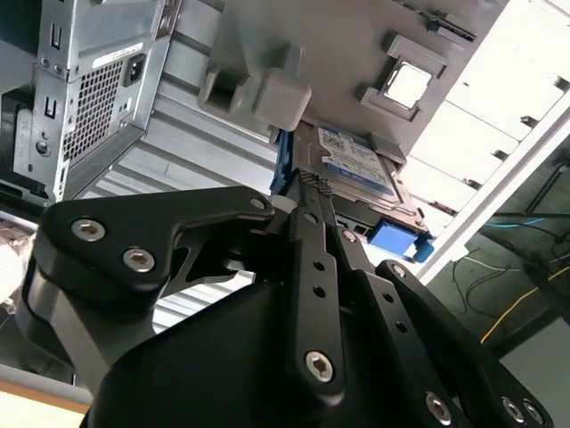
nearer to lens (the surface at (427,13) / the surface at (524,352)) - The surface at (427,13)
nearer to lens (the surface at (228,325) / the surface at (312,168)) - The surface at (228,325)
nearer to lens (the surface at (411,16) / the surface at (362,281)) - The surface at (362,281)
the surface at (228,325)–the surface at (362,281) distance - 42 millimetres
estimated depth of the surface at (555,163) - 1240 millimetres
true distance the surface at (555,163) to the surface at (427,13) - 1278 millimetres
